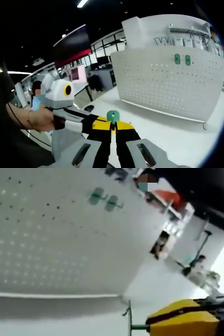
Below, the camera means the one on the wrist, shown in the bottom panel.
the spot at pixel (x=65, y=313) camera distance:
1.3 feet
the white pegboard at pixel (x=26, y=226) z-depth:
1.0 feet
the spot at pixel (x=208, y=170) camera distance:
8.1 feet
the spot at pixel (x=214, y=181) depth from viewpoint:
8.8 feet
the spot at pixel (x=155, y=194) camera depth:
11.3 feet
